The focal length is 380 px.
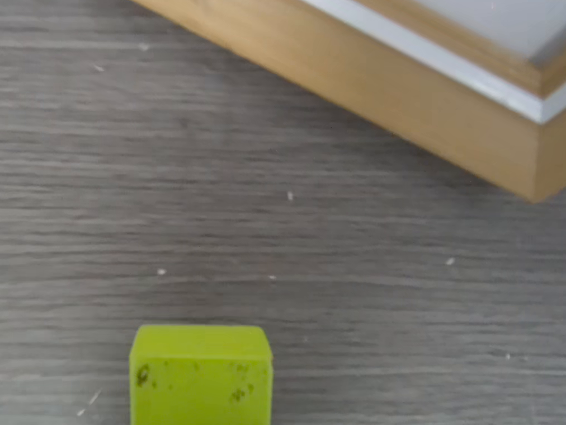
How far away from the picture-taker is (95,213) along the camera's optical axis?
93 mm

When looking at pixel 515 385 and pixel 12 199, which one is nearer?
pixel 12 199

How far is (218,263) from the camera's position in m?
0.102

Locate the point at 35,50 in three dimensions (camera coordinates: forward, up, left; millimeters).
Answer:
(91, 40, 66)

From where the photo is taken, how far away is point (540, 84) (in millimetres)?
97

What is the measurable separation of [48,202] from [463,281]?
0.385 feet

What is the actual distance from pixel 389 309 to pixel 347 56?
0.212ft

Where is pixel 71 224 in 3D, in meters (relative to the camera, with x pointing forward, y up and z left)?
(0.092, -0.003, 0.057)

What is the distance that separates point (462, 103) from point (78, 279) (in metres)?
0.103

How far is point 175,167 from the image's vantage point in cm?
9.9

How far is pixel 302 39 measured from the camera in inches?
3.54

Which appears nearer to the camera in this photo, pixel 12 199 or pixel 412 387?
pixel 12 199

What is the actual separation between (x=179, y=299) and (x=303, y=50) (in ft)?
0.216

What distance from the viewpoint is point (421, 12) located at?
0.090 meters

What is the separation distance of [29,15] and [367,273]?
113 mm

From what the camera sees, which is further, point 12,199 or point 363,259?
point 363,259

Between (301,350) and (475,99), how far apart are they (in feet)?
0.234

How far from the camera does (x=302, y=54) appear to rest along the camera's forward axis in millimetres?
91

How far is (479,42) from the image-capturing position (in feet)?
0.309

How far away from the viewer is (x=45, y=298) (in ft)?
0.294

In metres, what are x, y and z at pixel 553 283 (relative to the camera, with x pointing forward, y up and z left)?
(0.125, -0.019, -0.075)
